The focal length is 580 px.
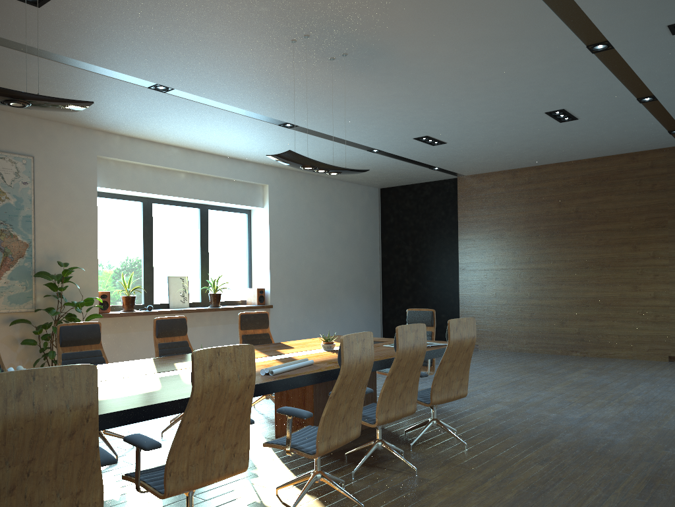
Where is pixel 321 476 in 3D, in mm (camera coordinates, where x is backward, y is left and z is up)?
(-3777, 104, -1264)

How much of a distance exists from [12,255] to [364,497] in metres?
5.94

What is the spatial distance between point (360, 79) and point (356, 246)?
6.95 m

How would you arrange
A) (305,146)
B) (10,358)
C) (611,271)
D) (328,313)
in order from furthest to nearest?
(328,313), (611,271), (305,146), (10,358)

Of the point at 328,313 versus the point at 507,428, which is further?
the point at 328,313

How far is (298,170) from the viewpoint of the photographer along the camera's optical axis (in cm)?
1170

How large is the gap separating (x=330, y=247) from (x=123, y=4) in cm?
817

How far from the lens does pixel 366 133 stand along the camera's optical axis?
29.2 feet

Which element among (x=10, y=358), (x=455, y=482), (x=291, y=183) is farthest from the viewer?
(x=291, y=183)

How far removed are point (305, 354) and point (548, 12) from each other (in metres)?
3.63

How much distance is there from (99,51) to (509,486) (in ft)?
17.4

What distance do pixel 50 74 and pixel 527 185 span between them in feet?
28.8

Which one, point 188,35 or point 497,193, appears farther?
point 497,193

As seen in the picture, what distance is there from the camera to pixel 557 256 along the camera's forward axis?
11.3m

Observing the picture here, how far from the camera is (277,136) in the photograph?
8.97 meters

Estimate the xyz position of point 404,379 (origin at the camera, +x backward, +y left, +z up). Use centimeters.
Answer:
(-442, -51, -75)

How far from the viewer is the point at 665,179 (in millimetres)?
10151

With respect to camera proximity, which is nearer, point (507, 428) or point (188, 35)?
point (188, 35)

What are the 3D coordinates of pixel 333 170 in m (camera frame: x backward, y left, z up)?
(-5.66, 0.04, 1.06)

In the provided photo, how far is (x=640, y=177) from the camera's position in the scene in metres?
10.4

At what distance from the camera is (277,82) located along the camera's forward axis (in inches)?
259

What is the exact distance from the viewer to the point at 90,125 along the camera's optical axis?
27.0 feet

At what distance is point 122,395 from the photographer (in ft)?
11.2
